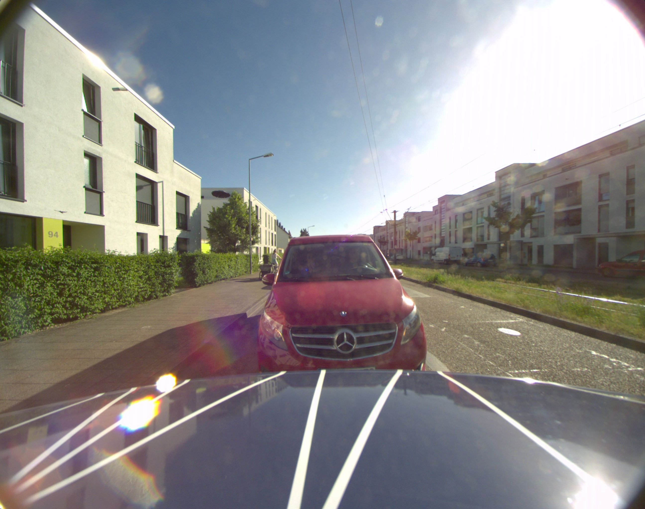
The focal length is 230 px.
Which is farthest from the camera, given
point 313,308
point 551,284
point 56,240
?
point 551,284

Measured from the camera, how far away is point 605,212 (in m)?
20.3

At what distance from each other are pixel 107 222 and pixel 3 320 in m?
7.25

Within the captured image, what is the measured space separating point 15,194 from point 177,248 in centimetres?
768

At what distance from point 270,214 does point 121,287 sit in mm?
34531

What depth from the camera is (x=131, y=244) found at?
415 inches

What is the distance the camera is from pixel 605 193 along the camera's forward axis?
2034 cm

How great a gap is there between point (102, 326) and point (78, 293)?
2.76 ft

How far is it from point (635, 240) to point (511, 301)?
2547cm

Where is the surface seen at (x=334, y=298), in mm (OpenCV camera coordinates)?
(121, 484, 2663)

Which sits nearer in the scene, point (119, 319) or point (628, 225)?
point (119, 319)

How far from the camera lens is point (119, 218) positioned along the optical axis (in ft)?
32.5

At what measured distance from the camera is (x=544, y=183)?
25.7 metres

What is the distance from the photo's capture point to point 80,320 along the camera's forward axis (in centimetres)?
499

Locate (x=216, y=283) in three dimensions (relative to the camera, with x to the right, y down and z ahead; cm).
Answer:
(-544, 134, 1146)

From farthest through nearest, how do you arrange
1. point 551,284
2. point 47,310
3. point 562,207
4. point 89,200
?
point 562,207 → point 551,284 → point 89,200 → point 47,310

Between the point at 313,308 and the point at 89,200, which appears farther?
the point at 89,200

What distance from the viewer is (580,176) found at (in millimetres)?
22067

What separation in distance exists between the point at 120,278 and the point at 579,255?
1213 inches

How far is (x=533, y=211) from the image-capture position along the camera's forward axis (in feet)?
71.5

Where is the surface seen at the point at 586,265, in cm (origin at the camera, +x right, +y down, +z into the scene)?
(2281, 75, 1970)

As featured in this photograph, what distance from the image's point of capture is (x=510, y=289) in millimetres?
9923

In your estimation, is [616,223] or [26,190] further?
[616,223]
